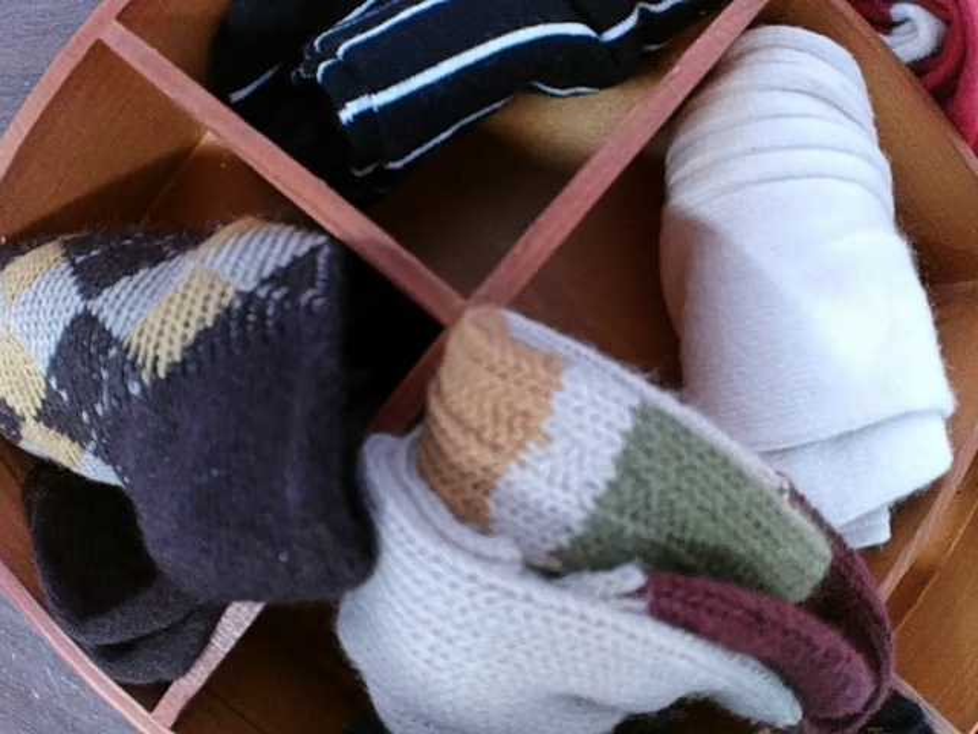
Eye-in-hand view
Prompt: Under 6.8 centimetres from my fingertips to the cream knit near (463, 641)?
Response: yes

